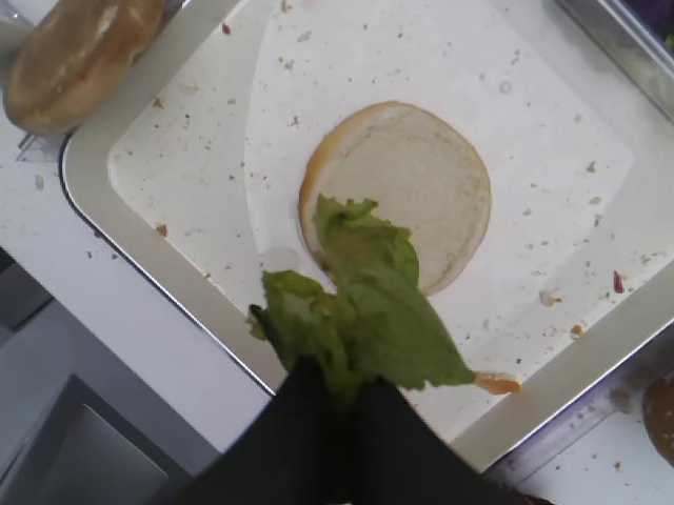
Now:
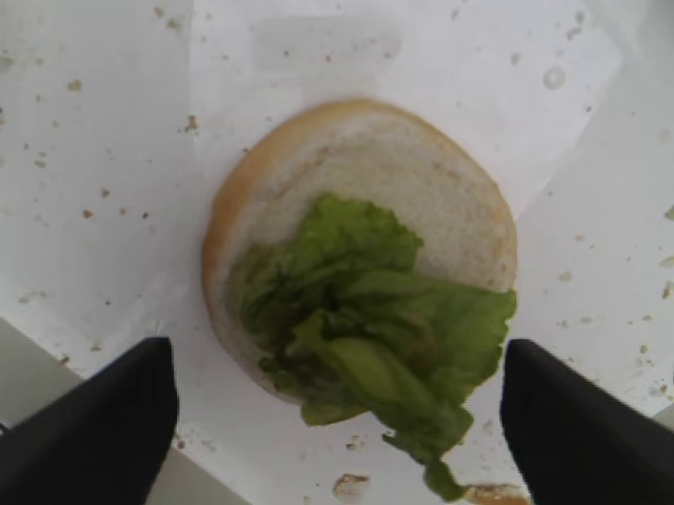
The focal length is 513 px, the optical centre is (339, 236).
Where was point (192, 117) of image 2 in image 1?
[295, 117]
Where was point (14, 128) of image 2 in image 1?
[196, 127]
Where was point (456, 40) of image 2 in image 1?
[446, 68]
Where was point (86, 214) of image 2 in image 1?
[231, 178]
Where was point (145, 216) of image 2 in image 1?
[265, 178]
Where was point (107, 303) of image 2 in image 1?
[238, 235]
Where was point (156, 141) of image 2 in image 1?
[274, 132]
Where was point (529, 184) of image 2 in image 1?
[497, 151]
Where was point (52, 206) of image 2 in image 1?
[212, 173]
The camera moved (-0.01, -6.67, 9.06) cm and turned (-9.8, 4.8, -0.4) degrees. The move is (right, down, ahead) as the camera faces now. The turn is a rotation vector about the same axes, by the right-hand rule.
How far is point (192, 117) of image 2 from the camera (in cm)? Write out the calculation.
Same point in image 1: (295, 117)
Lens distortion: small
Corrected for the turn = (295, 117) rotated by (9.8, -4.8, 0.4) degrees = (249, 17)
Disparity in y = 17 − 117 = -100 px
Pixels from centre = 17 − 236 = -219 px
Depth = (focal length × move down − pixels from centre × move ahead) / disparity = (513 × (-6.67) − (-219) × 9.06) / (-100) = (-3421.71 − (-1984.14)) / (-100) = -1437.57 / (-100) = 14.4 cm
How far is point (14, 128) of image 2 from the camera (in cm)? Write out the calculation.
Same point in image 1: (196, 127)
Lens distortion: small
Corrected for the turn = (196, 127) rotated by (9.8, -4.8, 0.4) degrees = (140, 25)
Disparity in x = 140 − 14 = 126 px
Pixels from centre = 140 − 339 = -199 px
Depth = (focal length × move right − pixels from centre × move ahead) / disparity = (513 × (-0.01) − (-199) × 9.06) / 126 = (-5.13 − (-1802.94)) / 126 = 1797.81 / 126 = 14.3 cm
